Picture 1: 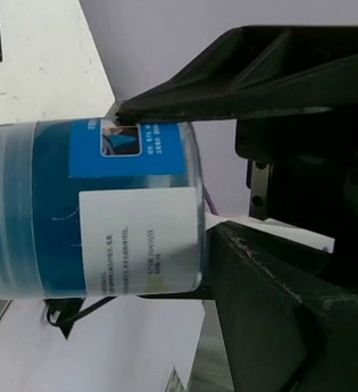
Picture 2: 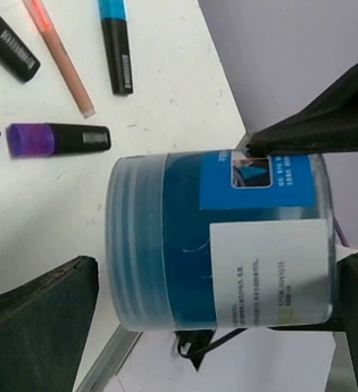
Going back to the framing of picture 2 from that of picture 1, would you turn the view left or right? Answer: left
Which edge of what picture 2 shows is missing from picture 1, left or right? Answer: left
